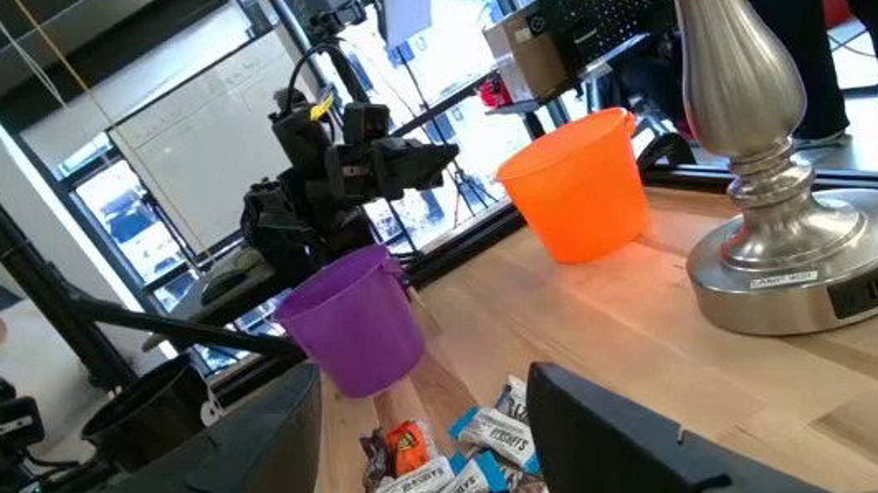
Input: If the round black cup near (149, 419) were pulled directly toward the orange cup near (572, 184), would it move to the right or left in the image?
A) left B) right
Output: B)
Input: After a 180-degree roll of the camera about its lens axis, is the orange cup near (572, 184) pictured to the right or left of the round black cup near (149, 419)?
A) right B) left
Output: B)
